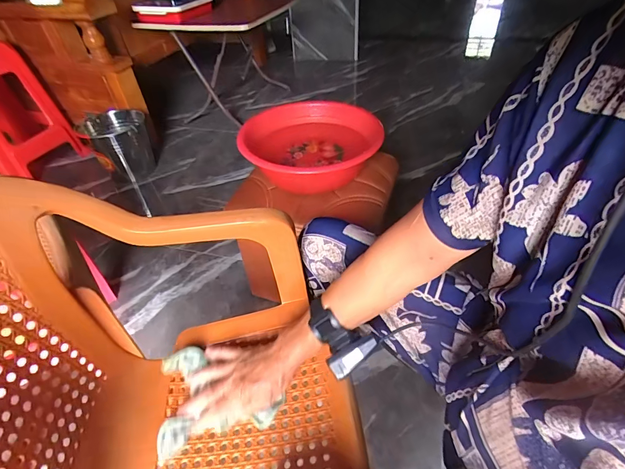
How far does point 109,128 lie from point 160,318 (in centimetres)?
97.7

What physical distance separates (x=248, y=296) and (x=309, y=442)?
0.611m

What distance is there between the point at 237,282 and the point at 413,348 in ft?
2.177

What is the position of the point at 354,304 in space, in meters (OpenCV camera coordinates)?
(0.050, 0.084, 0.431)

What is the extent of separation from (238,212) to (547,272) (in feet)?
1.166

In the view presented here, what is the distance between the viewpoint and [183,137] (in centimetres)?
178.9

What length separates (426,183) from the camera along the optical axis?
1.449m

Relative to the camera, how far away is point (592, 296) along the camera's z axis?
217mm

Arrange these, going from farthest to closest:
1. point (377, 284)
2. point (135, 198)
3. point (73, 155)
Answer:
point (73, 155)
point (135, 198)
point (377, 284)

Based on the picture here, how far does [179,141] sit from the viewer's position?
176.2 centimetres

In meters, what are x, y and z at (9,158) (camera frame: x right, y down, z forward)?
(-1.277, -0.320, 1.514)

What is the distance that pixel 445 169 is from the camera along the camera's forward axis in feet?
4.934

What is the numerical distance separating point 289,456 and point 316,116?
2.407 feet

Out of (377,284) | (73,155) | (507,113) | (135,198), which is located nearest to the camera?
(507,113)

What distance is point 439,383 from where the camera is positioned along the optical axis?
0.476 meters

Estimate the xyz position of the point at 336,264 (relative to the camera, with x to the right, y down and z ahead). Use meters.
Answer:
(0.037, 0.045, 0.537)

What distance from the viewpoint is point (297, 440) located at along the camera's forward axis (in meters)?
0.457

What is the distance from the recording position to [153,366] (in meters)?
0.521

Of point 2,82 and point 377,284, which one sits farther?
point 2,82

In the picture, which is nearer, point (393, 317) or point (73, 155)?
point (393, 317)

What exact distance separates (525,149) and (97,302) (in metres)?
0.624

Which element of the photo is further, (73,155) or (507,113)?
(73,155)

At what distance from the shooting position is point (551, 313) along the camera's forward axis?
0.261 m
